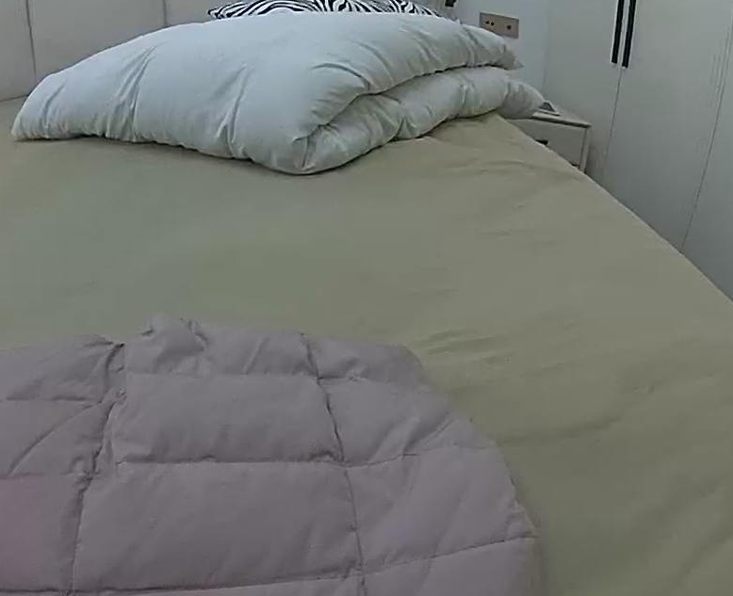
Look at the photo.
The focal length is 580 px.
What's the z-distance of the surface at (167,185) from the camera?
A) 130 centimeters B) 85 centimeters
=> B) 85 centimeters
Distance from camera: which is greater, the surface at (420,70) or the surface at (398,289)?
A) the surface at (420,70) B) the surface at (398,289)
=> A) the surface at (420,70)
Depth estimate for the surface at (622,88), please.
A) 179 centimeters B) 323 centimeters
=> A) 179 centimeters
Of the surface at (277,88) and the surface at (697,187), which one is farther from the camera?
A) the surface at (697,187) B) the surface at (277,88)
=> A) the surface at (697,187)
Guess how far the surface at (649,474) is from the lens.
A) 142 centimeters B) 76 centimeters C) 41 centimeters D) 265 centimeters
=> C) 41 centimeters
